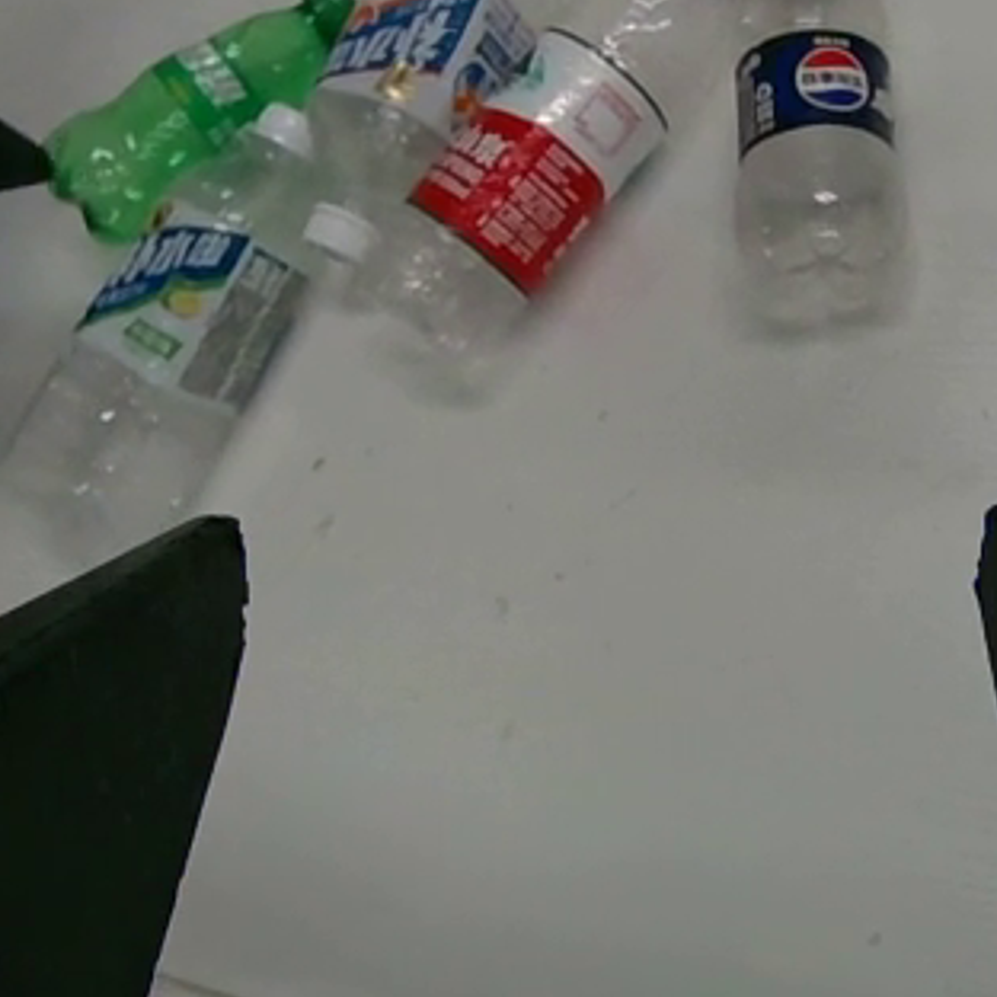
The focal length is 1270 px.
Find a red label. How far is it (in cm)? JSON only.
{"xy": [503, 186], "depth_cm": 46.4}
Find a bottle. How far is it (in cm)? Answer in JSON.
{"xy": [119, 154], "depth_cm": 55.0}
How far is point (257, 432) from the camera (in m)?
0.54
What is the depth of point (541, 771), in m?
0.46
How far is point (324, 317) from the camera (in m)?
0.55
